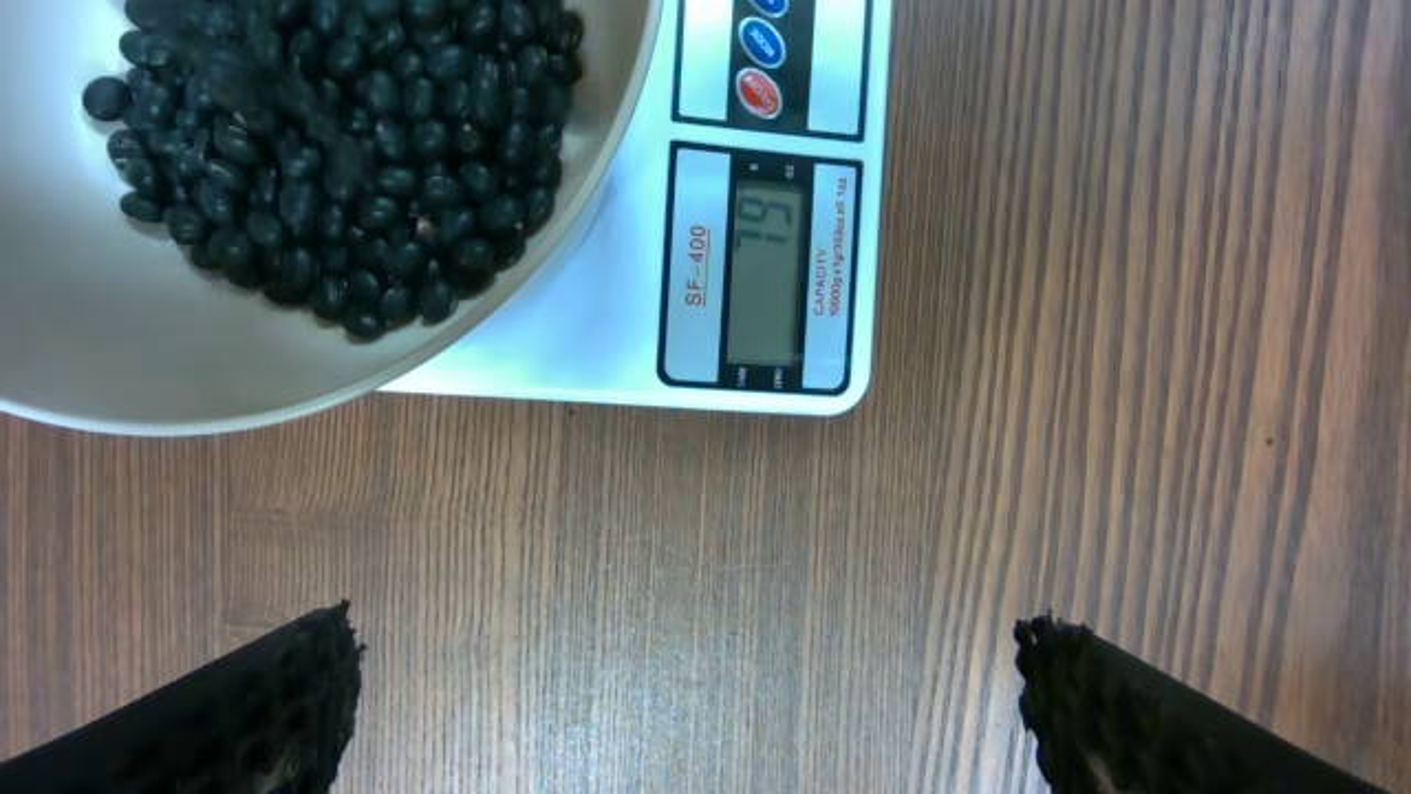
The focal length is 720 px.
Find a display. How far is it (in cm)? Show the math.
Pixel: (761, 345)
Opposite edges: (763, 365), (769, 185)
Span in pixels = sqrt((769 - 763)**2 + (365 - 185)**2) = 180 px
True span ~ 5.1 cm
Distance from the camera = focal length * true span / span in pixels = 720 * 5.1 / 180 = 20.4 cm
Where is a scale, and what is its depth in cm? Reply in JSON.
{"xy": [702, 312], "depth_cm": 20.0}
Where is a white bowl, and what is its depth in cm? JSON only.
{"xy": [148, 351], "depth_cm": 14.9}
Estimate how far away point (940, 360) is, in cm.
22.3
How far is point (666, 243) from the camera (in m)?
0.198
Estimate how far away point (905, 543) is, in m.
0.224
